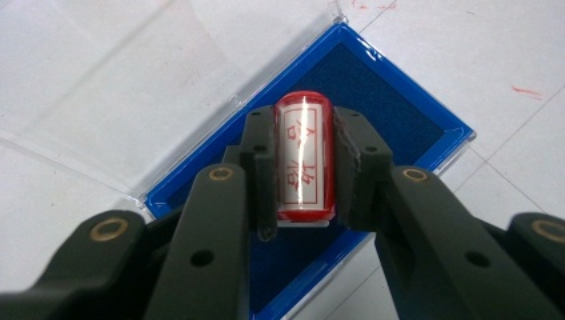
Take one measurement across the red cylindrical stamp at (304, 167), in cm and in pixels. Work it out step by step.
Physical size ≈ 4.8 cm
Edges: (303, 91), (305, 221)
Apparent size = √((305 - 303)² + (221 - 91)²) = 130 px
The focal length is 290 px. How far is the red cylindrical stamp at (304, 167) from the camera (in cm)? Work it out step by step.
Distance = focal length × physical size / apparent size = 290 × 4.8 / 130 = 10.7 cm
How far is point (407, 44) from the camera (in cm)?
15.5
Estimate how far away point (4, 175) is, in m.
0.17
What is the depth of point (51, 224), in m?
0.16
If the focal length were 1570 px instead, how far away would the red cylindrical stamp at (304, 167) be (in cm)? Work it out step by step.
Distance = focal length × physical size / apparent size = 1570 × 4.8 / 130 = 58.0 cm
